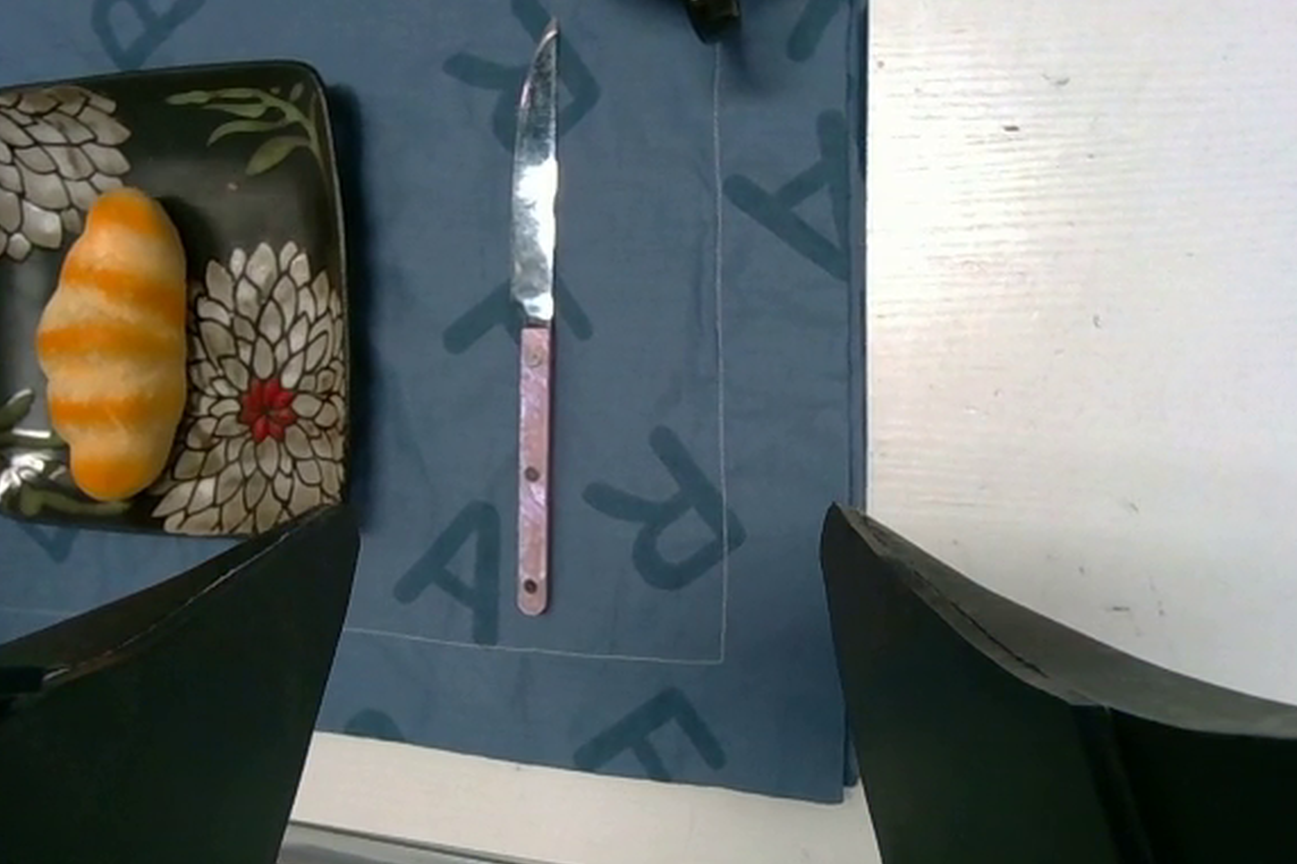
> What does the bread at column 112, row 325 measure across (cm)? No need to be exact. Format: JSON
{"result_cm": 6}
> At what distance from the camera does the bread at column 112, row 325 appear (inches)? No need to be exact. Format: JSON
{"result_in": 14}
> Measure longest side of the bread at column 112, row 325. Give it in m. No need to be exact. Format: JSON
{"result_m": 0.13}
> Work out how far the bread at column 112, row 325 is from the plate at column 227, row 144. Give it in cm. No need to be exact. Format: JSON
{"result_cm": 9}
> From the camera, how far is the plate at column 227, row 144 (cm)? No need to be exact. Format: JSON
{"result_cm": 37}
